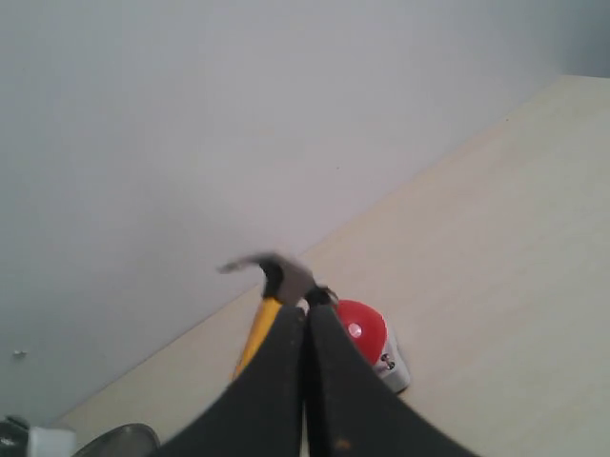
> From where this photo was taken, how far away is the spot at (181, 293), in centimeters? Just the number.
64.6
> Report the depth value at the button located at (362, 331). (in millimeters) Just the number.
374
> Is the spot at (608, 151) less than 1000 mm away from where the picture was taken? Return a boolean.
True
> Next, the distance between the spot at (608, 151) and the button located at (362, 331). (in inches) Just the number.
12.4
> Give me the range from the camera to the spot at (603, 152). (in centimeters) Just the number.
47.5
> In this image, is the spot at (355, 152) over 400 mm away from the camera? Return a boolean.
True
